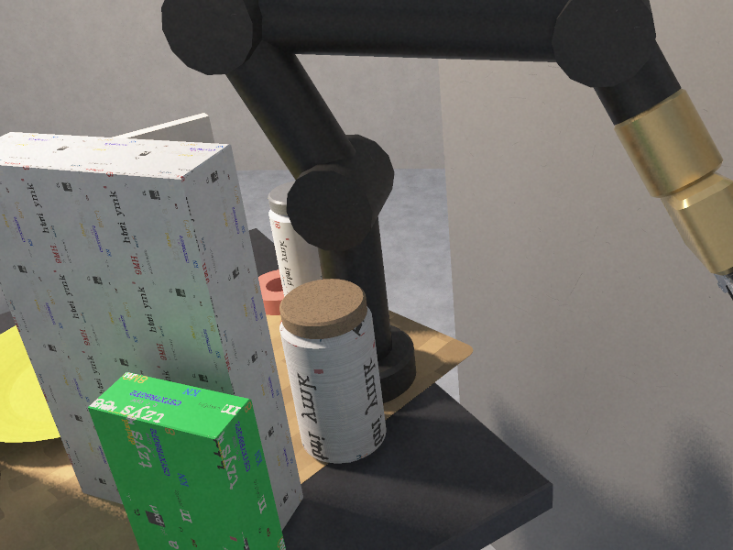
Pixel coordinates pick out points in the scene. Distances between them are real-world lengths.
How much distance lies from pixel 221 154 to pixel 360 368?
0.712 feet

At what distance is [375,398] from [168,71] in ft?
9.51

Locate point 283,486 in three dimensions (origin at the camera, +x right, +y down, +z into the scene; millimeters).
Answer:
(-62, 159, 588)

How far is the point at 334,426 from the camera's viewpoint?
0.62m

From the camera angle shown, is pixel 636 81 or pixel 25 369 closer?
pixel 636 81

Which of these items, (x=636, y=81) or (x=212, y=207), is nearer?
(x=212, y=207)

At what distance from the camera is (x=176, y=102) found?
3.31 meters

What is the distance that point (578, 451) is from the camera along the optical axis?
1146mm

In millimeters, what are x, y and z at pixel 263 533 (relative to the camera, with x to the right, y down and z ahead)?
(-66, 165, 500)

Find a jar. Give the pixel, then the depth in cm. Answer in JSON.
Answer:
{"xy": [333, 369], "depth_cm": 59.6}

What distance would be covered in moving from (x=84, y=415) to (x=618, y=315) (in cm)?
64.7

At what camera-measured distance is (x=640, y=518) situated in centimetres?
107.0

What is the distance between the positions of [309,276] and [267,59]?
0.844 ft

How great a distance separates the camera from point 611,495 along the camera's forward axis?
1.11 metres

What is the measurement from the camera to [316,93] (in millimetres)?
614

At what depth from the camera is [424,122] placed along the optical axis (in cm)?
309.5

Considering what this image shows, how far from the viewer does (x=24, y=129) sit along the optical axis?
140.17 inches

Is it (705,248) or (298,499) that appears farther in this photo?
(298,499)
